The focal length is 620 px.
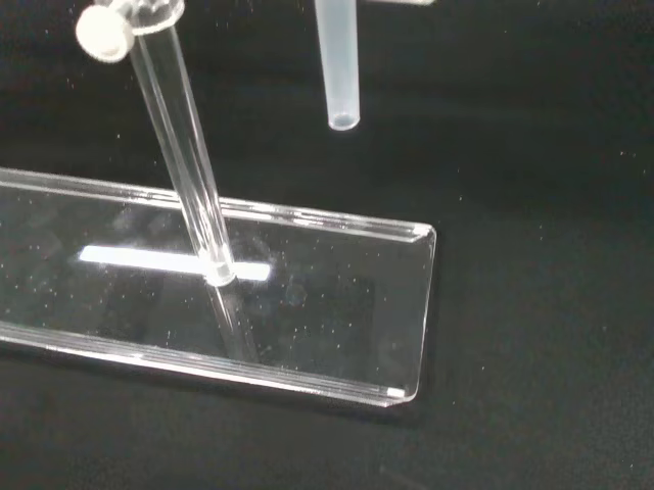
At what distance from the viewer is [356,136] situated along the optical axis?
1.209 feet

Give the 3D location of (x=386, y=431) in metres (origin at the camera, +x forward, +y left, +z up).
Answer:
(0.254, -0.023, -0.075)

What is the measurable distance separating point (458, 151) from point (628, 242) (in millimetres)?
102

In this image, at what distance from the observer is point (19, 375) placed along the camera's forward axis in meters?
0.28

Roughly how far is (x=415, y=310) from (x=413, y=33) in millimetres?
233

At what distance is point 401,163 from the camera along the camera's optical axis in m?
0.35

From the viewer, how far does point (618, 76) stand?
400mm

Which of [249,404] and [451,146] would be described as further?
[451,146]

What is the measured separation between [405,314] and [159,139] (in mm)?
134

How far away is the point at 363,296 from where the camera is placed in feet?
0.95

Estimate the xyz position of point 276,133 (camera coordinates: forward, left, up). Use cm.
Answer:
(37.2, 3.2, 6.8)

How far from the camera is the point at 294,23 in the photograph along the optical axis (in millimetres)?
446

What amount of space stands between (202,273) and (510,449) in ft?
0.52

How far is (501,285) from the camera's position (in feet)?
0.98

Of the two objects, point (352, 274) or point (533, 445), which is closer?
point (533, 445)

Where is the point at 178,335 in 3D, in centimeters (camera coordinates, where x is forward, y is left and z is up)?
(28.1, 6.8, -4.0)

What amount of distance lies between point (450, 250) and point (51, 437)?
19.7cm

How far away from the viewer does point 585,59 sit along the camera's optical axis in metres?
0.41

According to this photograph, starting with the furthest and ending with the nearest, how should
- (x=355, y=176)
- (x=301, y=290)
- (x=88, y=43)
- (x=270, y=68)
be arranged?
(x=270, y=68), (x=355, y=176), (x=301, y=290), (x=88, y=43)

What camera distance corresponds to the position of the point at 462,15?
1.469 ft

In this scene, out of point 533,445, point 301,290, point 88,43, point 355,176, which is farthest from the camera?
point 355,176

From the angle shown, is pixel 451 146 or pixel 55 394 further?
pixel 451 146

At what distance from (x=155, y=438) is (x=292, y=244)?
0.11m
